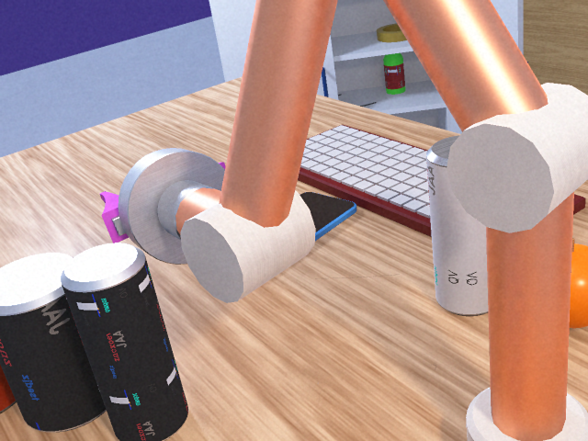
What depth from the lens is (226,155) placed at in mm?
935

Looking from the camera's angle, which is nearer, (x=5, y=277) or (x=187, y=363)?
(x=5, y=277)

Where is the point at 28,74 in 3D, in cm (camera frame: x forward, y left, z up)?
(447.2, 167.3, 91.9)

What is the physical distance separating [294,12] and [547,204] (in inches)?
5.83

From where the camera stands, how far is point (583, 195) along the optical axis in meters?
0.70

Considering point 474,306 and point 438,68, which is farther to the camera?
point 474,306

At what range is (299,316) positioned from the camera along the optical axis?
1.930ft

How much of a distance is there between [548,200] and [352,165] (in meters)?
0.51

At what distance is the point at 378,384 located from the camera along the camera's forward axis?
501 millimetres

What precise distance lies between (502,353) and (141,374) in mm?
223

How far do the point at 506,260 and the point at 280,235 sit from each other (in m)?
0.12

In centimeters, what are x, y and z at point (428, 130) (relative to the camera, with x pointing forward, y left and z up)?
(90.9, -17.3, 11.6)

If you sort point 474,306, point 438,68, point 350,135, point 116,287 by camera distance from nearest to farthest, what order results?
point 438,68 < point 116,287 < point 474,306 < point 350,135

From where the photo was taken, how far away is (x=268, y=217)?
15.08 inches

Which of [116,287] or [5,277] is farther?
[5,277]

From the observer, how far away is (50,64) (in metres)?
4.64

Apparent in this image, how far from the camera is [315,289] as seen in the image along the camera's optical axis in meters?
0.62

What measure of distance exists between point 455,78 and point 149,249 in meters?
0.26

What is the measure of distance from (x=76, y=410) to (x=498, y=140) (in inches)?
13.77

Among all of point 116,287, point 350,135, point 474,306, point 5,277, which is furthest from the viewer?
point 350,135

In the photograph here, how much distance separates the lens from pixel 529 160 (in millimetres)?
300

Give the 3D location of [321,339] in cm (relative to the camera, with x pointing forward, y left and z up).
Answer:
(55.6, -2.1, -9.3)

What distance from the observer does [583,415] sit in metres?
0.40
